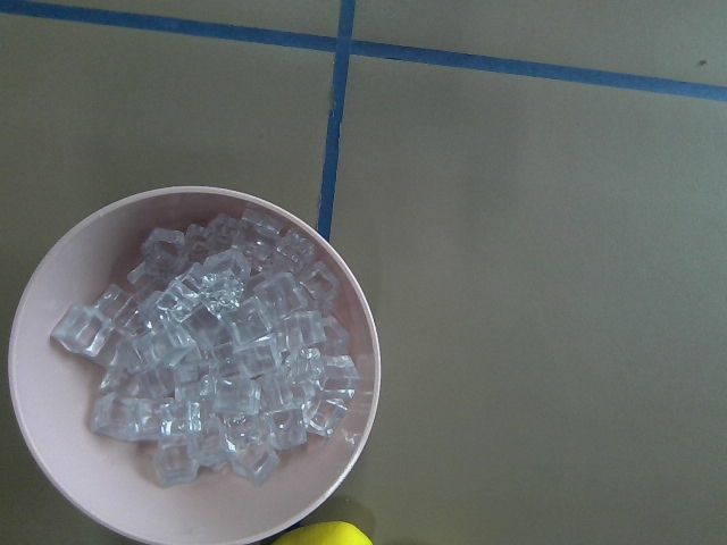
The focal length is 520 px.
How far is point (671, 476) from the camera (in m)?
0.399
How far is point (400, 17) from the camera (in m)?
0.371
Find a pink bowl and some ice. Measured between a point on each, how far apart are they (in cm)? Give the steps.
Pink bowl: at (105, 474), depth ≈ 31.7 cm
Ice: at (175, 466), depth ≈ 33.8 cm
Gap in the image plane ≈ 3.5 cm
Depth gap = 33.8 − 31.7 = 2.1 cm
Total distance = √(gap in the image plane² + depth gap²) = √(3.5² + 2.1²) = 4.1 cm
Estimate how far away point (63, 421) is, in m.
0.310
